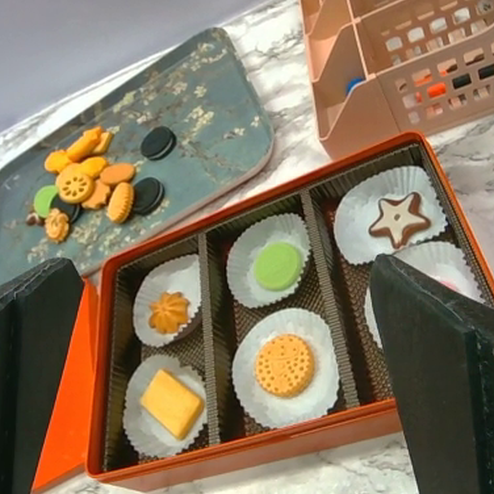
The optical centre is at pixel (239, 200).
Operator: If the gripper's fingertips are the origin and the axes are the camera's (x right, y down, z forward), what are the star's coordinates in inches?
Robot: 5.4, -0.2, 10.6
